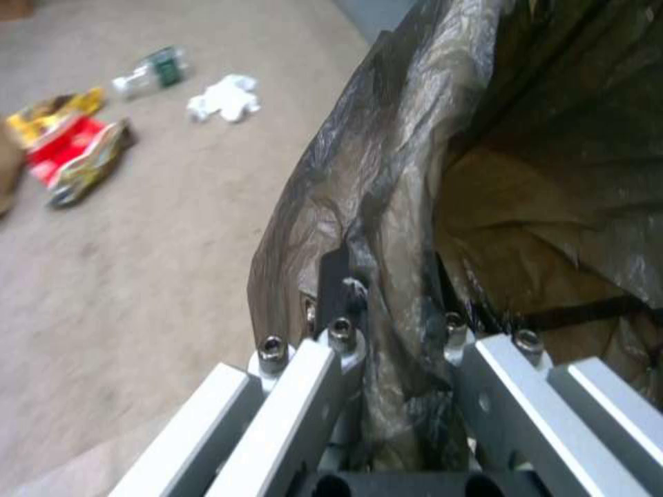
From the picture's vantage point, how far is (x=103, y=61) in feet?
2.862

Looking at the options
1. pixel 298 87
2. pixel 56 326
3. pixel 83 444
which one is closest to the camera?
pixel 83 444

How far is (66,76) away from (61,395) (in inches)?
28.12

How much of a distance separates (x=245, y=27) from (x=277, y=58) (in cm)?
19.3

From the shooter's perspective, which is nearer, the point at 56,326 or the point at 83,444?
the point at 83,444

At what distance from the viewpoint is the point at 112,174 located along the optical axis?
0.620 m

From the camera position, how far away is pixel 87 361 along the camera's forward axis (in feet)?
1.392

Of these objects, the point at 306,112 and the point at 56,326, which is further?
the point at 306,112

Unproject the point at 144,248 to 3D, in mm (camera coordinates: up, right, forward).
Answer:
(2, -291, 523)

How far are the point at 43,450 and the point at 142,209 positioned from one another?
11.70 inches

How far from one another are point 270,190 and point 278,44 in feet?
1.487

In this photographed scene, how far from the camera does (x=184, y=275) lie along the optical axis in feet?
1.610

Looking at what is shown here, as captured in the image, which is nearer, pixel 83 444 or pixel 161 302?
pixel 83 444

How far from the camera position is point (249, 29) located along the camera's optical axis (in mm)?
946

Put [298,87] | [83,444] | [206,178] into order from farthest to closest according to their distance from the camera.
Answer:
1. [298,87]
2. [206,178]
3. [83,444]

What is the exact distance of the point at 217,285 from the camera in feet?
1.574

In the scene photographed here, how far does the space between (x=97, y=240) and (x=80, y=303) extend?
0.095m

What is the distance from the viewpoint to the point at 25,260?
1.694ft

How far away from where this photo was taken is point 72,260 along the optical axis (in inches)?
20.22

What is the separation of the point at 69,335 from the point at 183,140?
34.5cm

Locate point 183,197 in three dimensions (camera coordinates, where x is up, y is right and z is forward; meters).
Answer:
(0.069, -0.256, 0.582)

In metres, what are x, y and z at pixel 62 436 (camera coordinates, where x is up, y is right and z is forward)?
(-0.160, -0.305, 0.376)

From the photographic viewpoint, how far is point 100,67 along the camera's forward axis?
0.854 m
